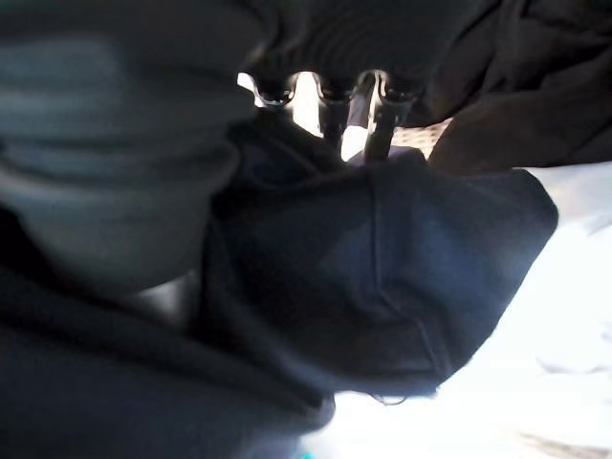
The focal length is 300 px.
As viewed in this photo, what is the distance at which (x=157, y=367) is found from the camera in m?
0.067

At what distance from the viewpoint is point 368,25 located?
6.4 cm

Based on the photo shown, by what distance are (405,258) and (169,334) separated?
0.076 metres

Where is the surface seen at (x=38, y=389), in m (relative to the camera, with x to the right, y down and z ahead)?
(-0.045, 0.026, 0.054)

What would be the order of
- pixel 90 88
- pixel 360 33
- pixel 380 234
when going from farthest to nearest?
pixel 380 234 → pixel 360 33 → pixel 90 88

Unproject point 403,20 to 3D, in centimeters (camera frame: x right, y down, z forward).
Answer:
(2.3, -4.7, 6.4)

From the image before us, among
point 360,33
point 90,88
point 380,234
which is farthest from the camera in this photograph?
point 380,234

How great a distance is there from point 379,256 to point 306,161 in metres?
0.046

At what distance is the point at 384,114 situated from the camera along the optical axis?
116mm

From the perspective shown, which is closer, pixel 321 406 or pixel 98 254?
pixel 98 254

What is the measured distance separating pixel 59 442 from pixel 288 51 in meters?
0.089

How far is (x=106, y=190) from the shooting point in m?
0.053

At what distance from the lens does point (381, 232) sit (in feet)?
0.328

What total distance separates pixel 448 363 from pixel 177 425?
8.2cm

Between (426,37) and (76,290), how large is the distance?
0.097 metres

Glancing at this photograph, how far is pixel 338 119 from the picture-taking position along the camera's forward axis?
12.8cm

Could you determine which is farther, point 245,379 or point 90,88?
point 245,379

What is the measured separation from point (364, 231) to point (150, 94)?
72mm

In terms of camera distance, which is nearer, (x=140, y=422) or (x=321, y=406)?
(x=140, y=422)

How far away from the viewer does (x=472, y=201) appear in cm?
10.8

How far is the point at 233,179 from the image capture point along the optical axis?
104 mm

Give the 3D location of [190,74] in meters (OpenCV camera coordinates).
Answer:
(-0.017, -0.028, 0.050)

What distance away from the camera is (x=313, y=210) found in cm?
9.6
